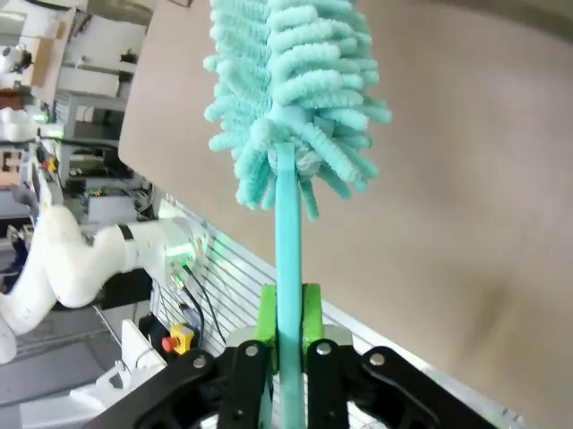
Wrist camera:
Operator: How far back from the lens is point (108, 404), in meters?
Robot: 0.690
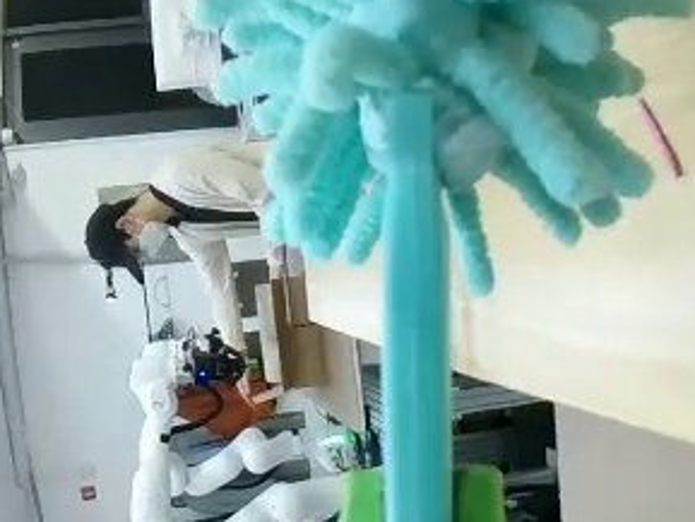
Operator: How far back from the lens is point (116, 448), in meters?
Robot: 6.105
